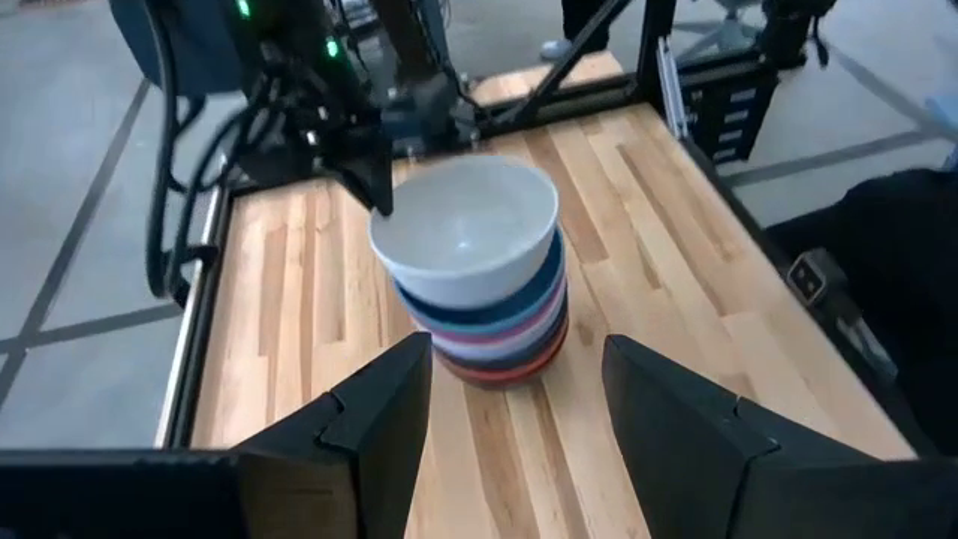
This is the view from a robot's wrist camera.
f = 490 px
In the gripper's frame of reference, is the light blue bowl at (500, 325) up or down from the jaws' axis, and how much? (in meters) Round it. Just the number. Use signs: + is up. -0.12
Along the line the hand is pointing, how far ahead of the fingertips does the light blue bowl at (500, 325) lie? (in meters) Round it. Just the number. 0.25
